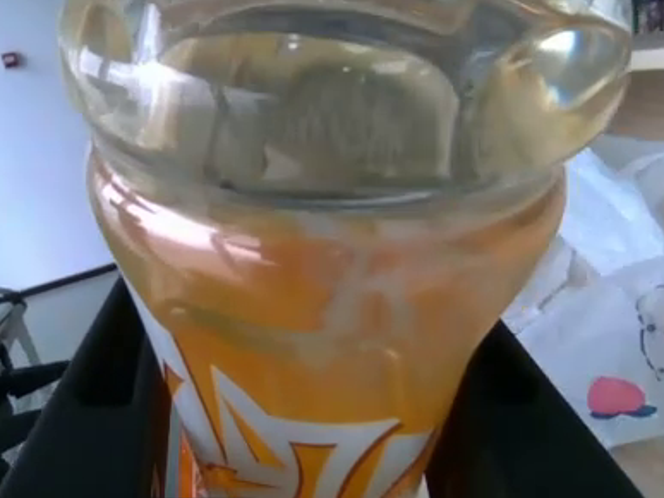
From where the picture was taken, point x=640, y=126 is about 72.1 cm away.
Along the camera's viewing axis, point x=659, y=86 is 68.5 cm out.
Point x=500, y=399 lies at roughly 8.7 cm from the camera.
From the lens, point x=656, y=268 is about 37.5 cm away.
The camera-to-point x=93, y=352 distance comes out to 8.6 cm.
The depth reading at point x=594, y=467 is 7.8 cm.
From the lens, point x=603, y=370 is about 33.2 cm away.
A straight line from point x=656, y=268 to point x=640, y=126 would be 41.1 cm long.
